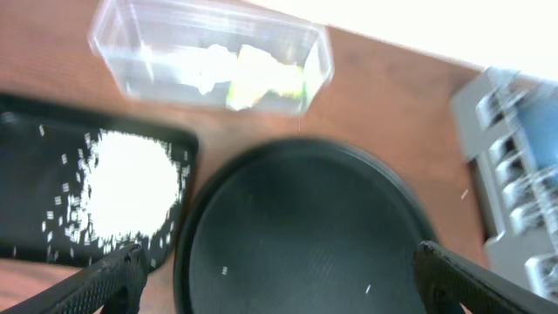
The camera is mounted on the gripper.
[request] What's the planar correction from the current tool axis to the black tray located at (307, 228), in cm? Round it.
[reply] 4 cm right, 19 cm down.
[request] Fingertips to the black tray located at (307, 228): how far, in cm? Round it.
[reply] 31 cm.
